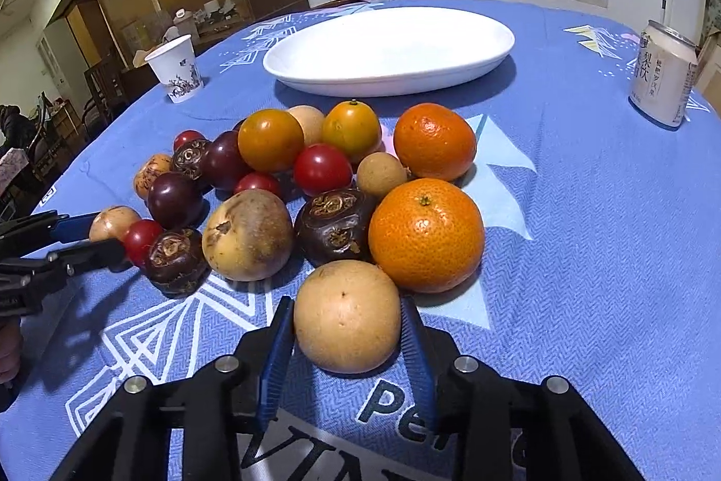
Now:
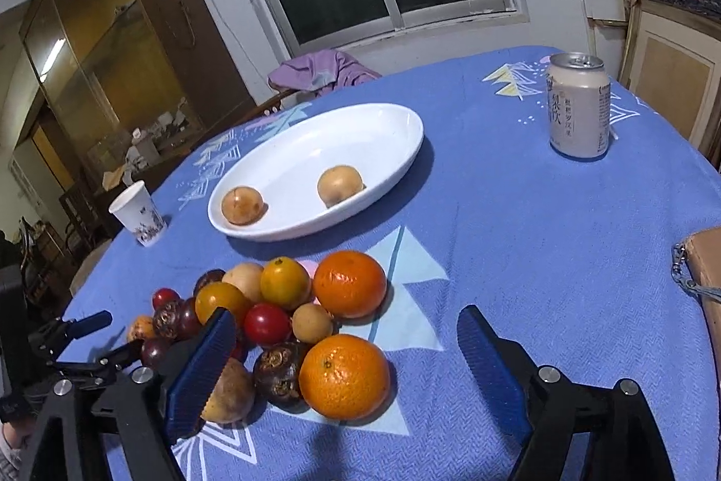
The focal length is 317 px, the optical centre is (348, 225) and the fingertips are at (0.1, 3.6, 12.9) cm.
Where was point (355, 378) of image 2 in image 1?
[460, 228]
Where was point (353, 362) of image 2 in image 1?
[459, 208]
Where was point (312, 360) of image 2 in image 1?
[401, 197]
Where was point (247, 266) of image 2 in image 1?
[307, 109]
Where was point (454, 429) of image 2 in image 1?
[542, 332]
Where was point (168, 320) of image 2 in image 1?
[192, 159]
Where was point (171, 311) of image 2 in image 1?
[198, 149]
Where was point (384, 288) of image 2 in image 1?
[474, 156]
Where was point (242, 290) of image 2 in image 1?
[300, 125]
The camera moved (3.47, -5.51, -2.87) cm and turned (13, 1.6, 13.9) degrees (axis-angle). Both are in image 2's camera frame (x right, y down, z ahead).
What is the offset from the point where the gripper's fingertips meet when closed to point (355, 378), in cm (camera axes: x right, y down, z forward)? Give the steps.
Match in image 1: (460, 228)
Lens distortion: too large to triangulate
Depth by eye ~ 13.6 cm
Right of the camera ~ 0.4 cm
Down from the camera ~ 7.2 cm
From the fingertips = (right, down, depth) - fingertips = (0.4, 7.2, 13.6) - (0.1, 3.6, 12.9) = (0.3, 3.6, 0.7) cm
Between the fingers? no
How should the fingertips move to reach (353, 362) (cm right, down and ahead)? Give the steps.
Match in image 1: (459, 208)
Lens distortion: too large to triangulate
Depth by eye ~ 14.1 cm
Right of the camera ~ 0.2 cm
Down from the camera ~ 6.5 cm
From the fingertips = (right, down, depth) - fingertips = (0.2, 6.5, 14.1) - (0.1, 3.6, 12.9) = (0.1, 2.9, 1.2) cm
Between the fingers? no
